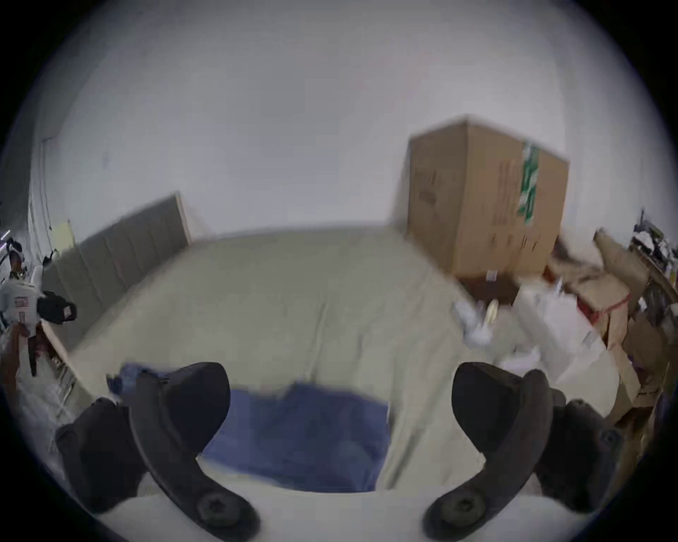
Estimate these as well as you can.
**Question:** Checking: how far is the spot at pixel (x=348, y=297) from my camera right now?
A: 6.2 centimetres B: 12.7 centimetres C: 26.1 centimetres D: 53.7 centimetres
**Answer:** D: 53.7 centimetres

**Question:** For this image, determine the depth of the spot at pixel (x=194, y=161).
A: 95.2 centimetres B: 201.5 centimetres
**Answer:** A: 95.2 centimetres

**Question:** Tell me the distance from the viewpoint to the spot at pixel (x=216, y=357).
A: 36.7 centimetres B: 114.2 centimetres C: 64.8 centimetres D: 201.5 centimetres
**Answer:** A: 36.7 centimetres

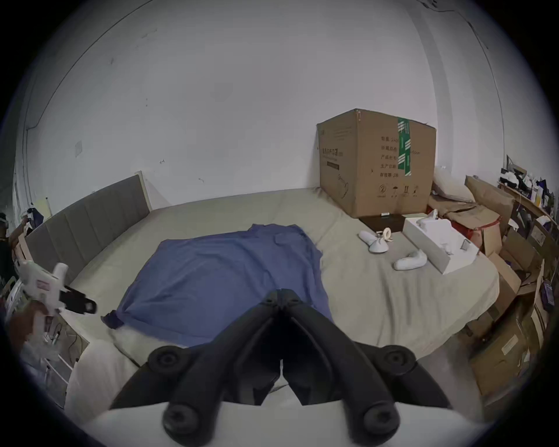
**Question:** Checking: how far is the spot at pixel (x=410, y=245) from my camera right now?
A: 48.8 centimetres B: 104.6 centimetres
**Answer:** A: 48.8 centimetres

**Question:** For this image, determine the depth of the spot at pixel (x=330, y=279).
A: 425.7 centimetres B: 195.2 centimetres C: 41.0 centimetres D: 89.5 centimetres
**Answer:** C: 41.0 centimetres

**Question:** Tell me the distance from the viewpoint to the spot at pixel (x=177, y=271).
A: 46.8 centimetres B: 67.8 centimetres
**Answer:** A: 46.8 centimetres

